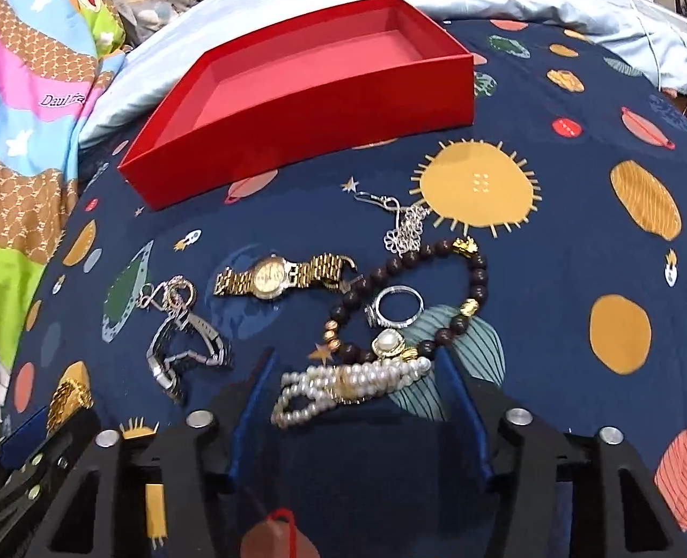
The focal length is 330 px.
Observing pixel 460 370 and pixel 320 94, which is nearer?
pixel 460 370

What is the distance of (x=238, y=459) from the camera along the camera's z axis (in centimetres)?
6.8

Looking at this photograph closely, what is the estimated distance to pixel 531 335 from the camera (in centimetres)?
11.6

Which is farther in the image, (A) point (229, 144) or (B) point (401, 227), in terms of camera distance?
(A) point (229, 144)

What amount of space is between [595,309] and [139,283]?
25.5 cm

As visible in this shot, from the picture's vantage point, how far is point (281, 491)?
111 millimetres

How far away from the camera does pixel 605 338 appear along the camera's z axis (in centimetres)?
10.4

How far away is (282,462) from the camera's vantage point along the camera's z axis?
117mm

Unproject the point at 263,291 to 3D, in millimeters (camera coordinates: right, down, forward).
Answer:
(-38, 6, 156)

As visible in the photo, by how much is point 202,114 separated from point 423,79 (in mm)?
248

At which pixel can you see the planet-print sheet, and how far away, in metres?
(572,260), 0.125 metres

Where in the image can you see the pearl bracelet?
[347,383]

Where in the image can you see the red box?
[304,88]

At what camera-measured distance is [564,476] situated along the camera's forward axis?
5.8cm

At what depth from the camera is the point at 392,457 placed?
0.11m

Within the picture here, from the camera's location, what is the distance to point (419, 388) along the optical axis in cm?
12.0

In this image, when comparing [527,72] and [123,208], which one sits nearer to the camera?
[527,72]

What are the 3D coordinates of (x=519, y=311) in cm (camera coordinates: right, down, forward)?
(7.2, 1.4, 12.2)

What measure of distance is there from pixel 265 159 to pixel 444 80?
0.12 meters

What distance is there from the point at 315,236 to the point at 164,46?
2.330ft
